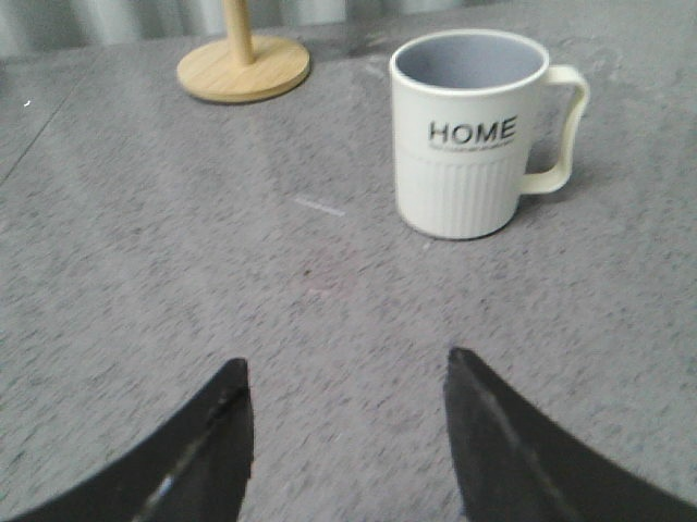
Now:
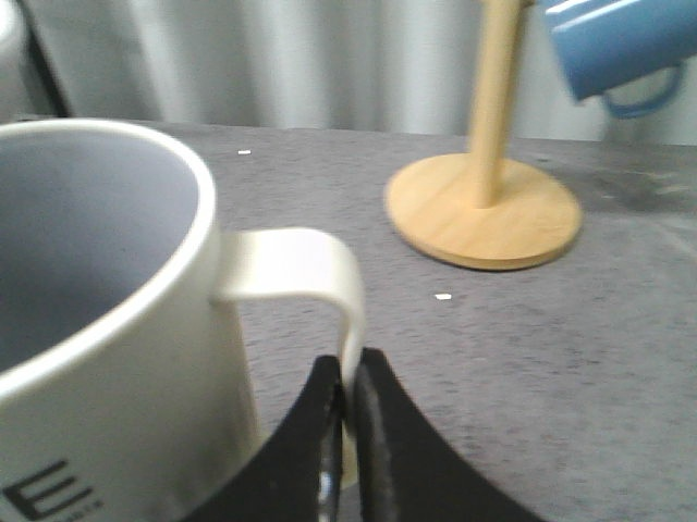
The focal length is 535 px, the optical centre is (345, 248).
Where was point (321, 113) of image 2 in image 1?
[132, 29]
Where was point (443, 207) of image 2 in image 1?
[217, 70]
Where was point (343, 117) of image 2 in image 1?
[155, 31]
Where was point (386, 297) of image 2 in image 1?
[176, 127]
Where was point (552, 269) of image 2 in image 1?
[288, 95]
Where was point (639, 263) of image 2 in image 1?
[343, 83]
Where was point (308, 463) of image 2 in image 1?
on the gripper
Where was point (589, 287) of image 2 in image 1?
[309, 100]
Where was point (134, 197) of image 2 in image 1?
out of view
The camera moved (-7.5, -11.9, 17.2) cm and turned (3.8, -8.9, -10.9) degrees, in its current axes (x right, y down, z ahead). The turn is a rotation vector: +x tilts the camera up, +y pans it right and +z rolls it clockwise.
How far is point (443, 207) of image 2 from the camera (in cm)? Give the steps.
Match in image 1: (217, 70)
Lens distortion: small
Corrected for the turn = (217, 70) rotated by (-3.8, 8.9, 10.9) degrees = (335, 99)
Disparity in x = 335 - 443 = -108 px
Pixels from centre = 335 - 345 = -10 px
Depth = (focal length · move right - pixels from centre · move ahead) / disparity = (535 · (-7.5) - (-10) · 17.2) / (-108) = (-4012.5 - (-172)) / (-108) = -3840.5 / (-108) = 35.6 cm
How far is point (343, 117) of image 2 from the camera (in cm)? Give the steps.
Match in image 1: (155, 31)
Lens distortion: small
Corrected for the turn = (155, 31) rotated by (-3.8, 8.9, 10.9) degrees = (285, 56)
Disparity in y = 56 - 117 = -61 px
Pixels from centre = 56 - 248 = -192 px
Depth = (focal length · move down - pixels from centre · move ahead) / disparity = (535 · (-11.9) - (-192) · 17.2) / (-61) = (-6366.5 - (-3302.4)) / (-61) = -3064.1 / (-61) = 50.2 cm
